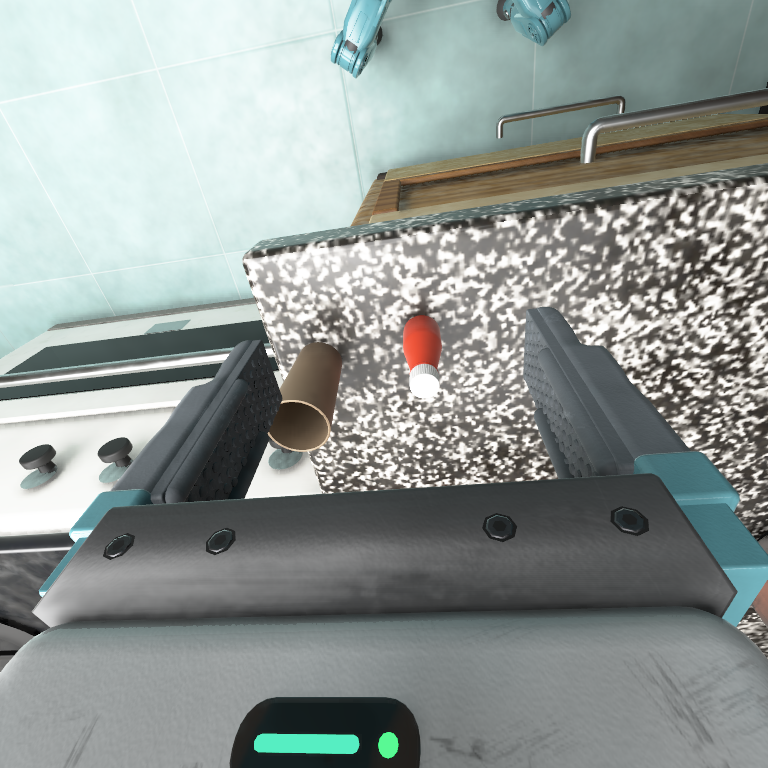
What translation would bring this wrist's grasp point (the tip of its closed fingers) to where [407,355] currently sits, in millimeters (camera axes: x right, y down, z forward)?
(17, -15, 205)

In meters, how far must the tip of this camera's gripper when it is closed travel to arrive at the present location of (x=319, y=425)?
0.236

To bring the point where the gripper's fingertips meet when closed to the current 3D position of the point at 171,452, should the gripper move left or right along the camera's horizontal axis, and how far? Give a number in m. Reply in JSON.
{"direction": "left", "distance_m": 0.056}

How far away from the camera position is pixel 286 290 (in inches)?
15.34

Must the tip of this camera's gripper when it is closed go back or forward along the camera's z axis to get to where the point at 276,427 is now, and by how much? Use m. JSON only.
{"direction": "forward", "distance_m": 0.204}

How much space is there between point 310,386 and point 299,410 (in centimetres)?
5.6

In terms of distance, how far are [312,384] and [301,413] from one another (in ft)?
0.176

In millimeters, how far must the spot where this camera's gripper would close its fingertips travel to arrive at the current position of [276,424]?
232

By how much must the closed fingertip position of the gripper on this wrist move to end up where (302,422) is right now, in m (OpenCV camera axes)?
(-0.080, 0.046, 0.229)

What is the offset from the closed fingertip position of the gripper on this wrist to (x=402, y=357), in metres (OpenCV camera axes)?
(0.016, -0.018, 0.271)

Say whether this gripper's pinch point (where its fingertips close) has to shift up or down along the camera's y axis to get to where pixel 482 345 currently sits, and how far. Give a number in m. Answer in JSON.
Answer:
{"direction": "up", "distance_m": 0.029}

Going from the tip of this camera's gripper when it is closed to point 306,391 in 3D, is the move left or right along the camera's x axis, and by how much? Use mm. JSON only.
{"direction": "left", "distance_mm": 68}

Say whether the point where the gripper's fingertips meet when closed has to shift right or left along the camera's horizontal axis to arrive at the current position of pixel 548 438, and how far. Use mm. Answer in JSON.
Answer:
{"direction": "right", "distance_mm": 44}

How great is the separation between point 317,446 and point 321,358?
87 millimetres

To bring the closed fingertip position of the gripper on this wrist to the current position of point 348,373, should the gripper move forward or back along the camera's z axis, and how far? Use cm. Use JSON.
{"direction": "forward", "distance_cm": 28.5}

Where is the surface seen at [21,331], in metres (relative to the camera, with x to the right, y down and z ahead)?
(-1.301, -0.188, 1.457)

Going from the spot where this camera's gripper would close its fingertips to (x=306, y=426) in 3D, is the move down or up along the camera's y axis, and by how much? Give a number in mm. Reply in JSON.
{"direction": "down", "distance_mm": 50}

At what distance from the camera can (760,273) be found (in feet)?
1.176

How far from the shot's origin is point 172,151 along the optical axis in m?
1.113

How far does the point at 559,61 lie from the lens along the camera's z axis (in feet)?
3.167
